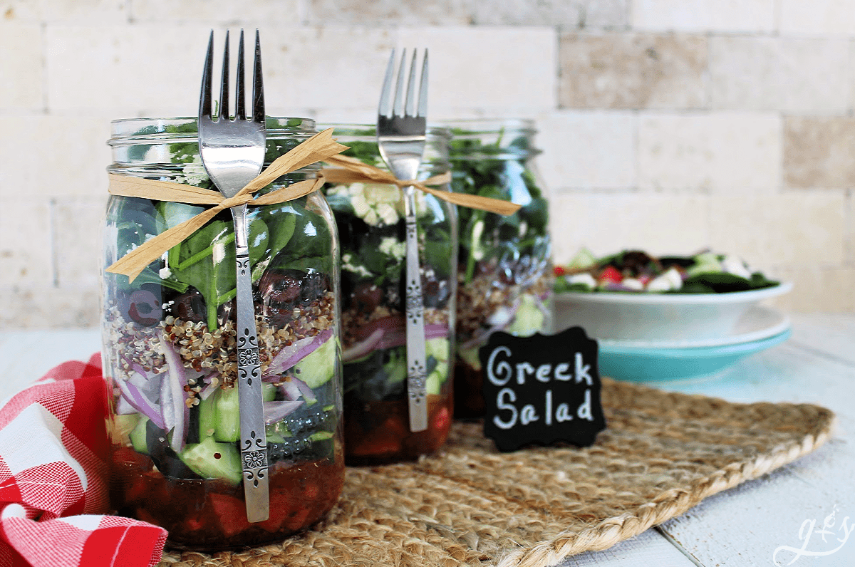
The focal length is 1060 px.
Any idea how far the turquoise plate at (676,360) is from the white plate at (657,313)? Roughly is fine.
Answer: around 32 millimetres
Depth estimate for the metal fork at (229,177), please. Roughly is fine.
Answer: around 414 millimetres
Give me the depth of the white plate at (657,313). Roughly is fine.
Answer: around 676 millimetres
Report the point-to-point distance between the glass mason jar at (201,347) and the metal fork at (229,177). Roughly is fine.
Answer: around 67 millimetres
